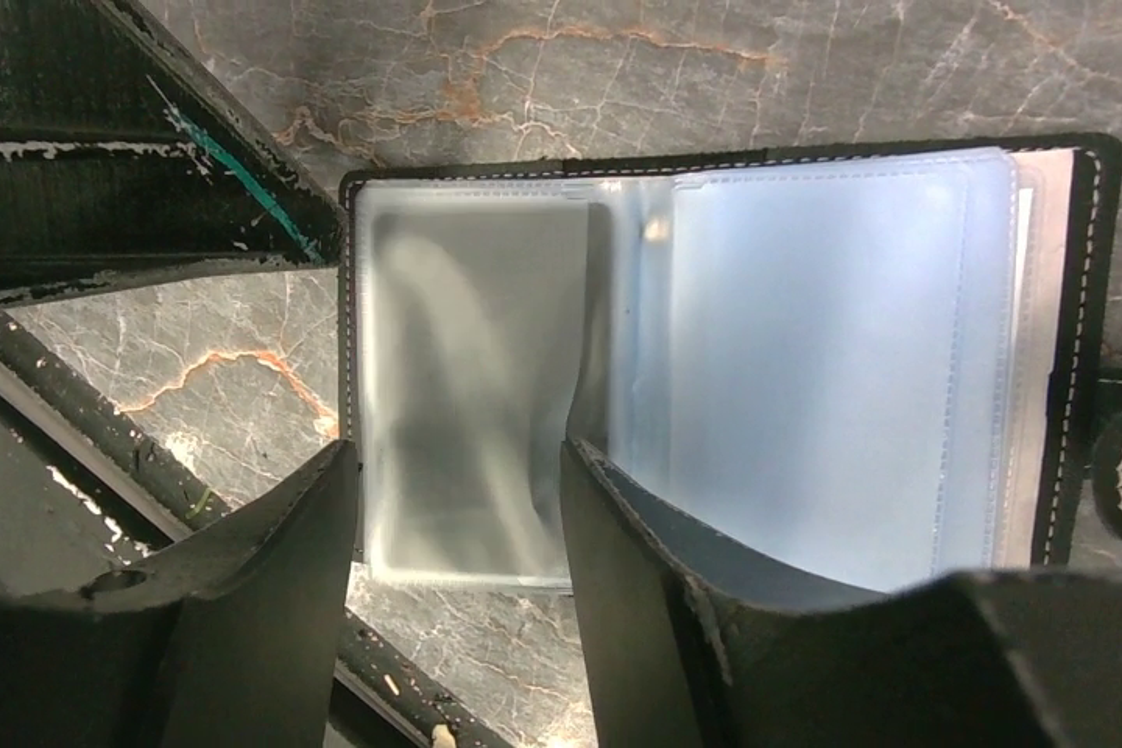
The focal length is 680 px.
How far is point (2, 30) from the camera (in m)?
0.10
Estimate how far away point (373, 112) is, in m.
0.17
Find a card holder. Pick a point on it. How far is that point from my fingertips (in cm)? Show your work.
Where the fingertips would meet: pixel (458, 454), depth ≈ 14.9 cm
Card holder: pixel (845, 416), depth ≈ 13.4 cm
Ahead = object depth - fingertip depth = 13.4 - 14.9 = -1.5 cm
Right of the fingertips ≈ 7.8 cm
Down from the fingertips ≈ -0.9 cm
Distance = √(ahead² + right² + down²) = √((-1.5)² + 7.8² + (-0.9)²) = 8.0 cm
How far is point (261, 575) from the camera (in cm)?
7.8
